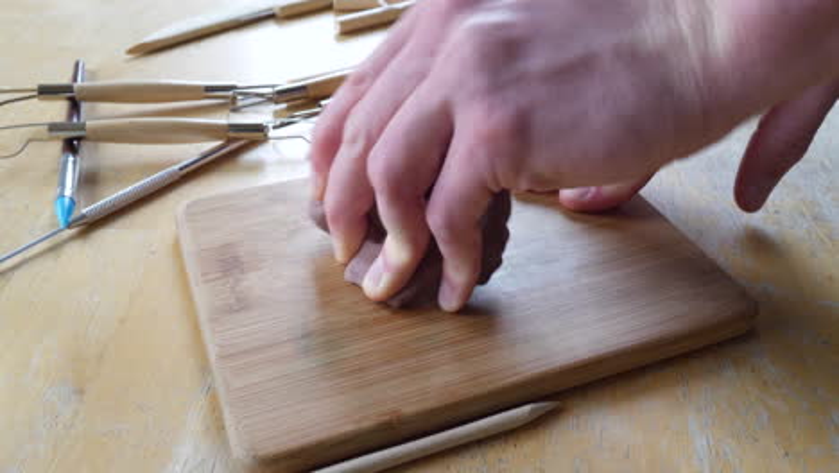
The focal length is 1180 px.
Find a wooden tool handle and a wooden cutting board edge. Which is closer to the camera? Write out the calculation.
Wooden tool handle: at (140, 92), depth ≈ 63.5 cm
Wooden cutting board edge: at (461, 407), depth ≈ 46.3 cm
Depths: 46.3 < 63.5
Answer: wooden cutting board edge
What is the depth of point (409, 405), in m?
0.46
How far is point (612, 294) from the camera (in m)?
0.51
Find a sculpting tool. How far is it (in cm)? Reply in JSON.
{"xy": [70, 158], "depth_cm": 59.2}
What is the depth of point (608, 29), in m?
0.44
